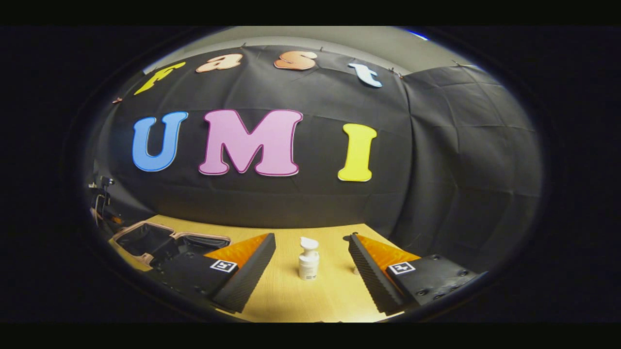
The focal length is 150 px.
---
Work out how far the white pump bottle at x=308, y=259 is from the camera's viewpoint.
around 302mm
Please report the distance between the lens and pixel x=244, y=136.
around 454mm
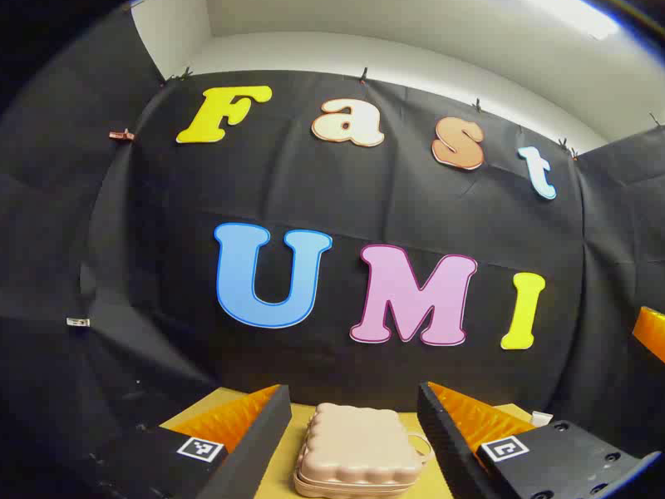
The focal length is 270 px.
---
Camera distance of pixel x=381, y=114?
around 855mm
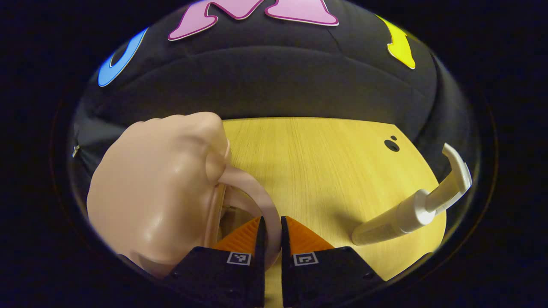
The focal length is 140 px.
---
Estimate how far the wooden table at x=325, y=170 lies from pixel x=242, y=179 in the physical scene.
around 195mm
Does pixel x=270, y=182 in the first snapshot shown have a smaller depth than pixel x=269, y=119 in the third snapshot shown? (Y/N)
N
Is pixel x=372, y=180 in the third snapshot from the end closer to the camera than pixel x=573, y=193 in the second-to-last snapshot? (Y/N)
Y
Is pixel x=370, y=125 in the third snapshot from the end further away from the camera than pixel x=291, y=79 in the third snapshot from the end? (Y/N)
Y
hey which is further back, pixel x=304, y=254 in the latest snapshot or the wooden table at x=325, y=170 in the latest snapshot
the wooden table at x=325, y=170 in the latest snapshot
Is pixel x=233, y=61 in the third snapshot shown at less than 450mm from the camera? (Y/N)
Y
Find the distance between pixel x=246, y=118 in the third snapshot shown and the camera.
around 431mm
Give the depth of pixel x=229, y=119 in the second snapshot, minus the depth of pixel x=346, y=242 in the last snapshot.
608mm
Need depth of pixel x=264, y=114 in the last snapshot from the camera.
around 391mm
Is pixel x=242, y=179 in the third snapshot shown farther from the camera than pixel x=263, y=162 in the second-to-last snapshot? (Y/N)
N
